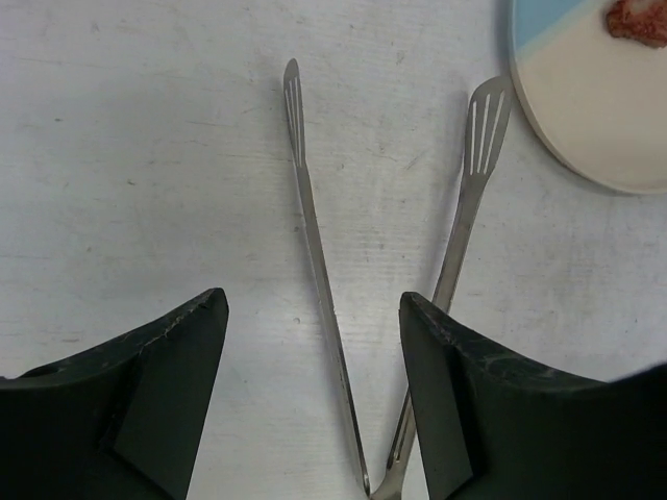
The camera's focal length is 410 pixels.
Identify whether the food is left or right of the gripper in the image.
right
Depth of the food from the viewer?
about 24.9 cm
